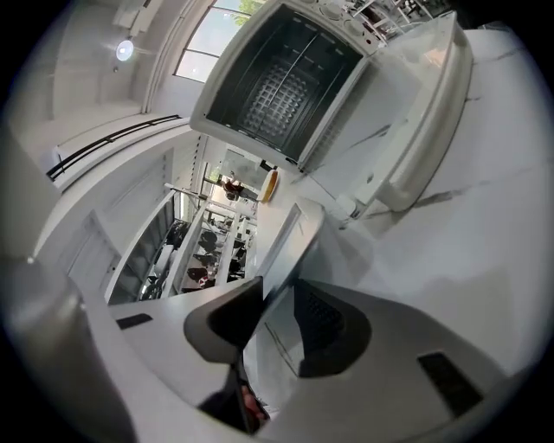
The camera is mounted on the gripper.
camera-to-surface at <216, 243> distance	183cm.
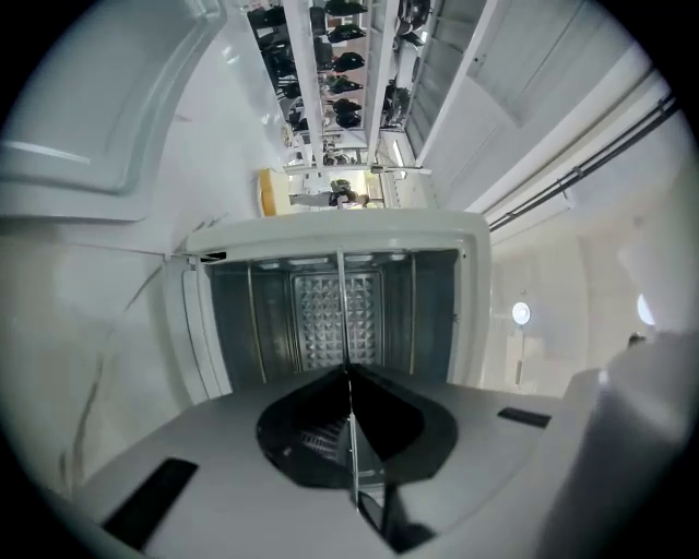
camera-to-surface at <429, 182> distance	275cm.
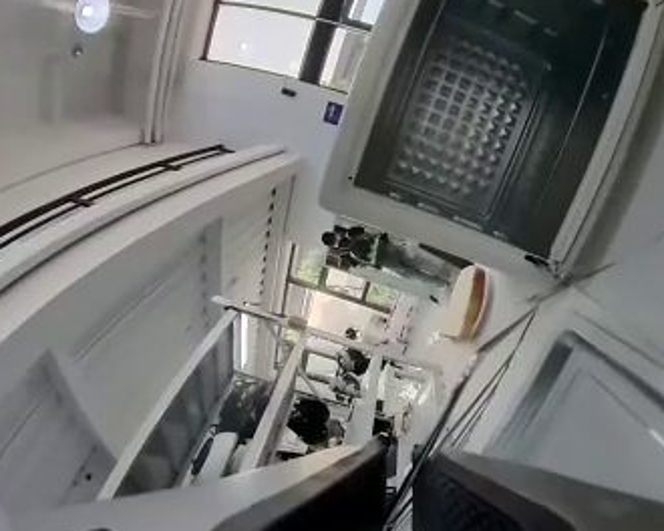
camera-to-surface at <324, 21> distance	358cm.
